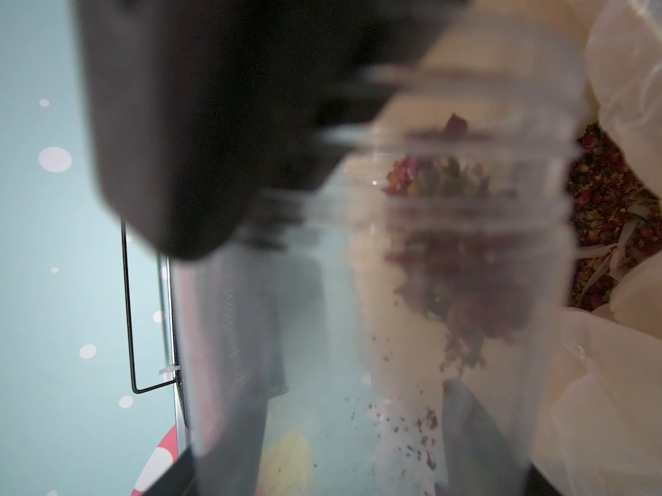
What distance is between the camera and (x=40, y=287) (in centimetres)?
37.1

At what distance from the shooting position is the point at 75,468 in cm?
36.2

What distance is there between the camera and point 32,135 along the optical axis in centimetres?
38.0

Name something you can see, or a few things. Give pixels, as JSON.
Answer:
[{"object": "clear jar", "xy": [423, 299]}]

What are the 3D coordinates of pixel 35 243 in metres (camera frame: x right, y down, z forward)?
(-0.362, -0.006, 0.373)

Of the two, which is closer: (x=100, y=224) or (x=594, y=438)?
(x=594, y=438)

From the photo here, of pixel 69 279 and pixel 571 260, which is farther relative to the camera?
pixel 69 279

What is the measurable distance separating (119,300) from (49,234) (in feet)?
0.358

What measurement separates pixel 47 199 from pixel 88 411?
25.4 centimetres

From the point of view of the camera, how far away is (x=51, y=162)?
0.385 m

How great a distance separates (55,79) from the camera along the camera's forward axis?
0.391 m

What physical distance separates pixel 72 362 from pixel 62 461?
10.4 centimetres

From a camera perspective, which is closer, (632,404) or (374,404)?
(632,404)

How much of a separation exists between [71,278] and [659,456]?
1.706 feet

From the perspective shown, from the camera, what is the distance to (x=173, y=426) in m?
0.397

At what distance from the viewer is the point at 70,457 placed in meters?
0.362

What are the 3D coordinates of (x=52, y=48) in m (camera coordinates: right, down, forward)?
(-0.367, -0.248, 0.393)

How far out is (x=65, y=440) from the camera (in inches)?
14.28
